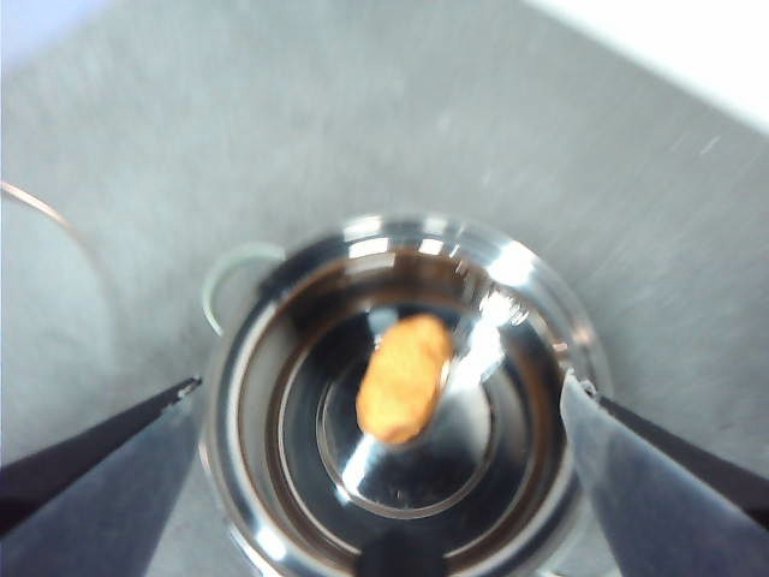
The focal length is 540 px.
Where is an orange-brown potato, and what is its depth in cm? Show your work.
Location: (399, 391)
Edges: (381, 440), (428, 314)
Apparent span = √((428 - 381)² + (440 - 314)²) = 134 px
Actual span ≈ 9.0 cm
Depth = focal length × actual span / apparent span = 540 × 9.0 / 134 = 36.3 cm
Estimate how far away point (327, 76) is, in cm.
58.4
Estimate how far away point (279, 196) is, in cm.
53.0
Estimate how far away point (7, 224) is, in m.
0.534
